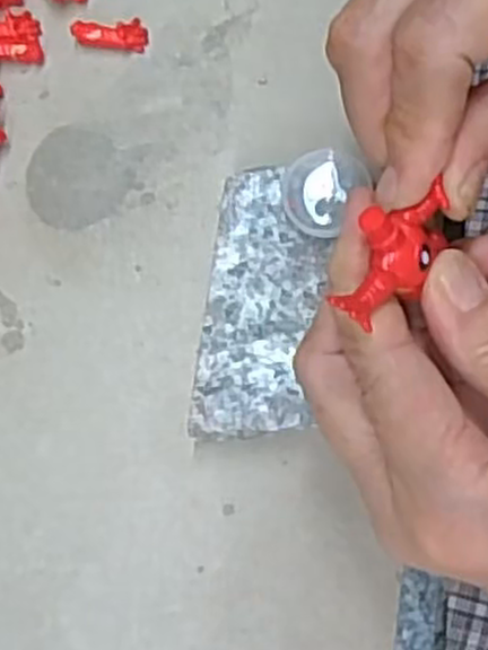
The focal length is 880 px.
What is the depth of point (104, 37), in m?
0.289
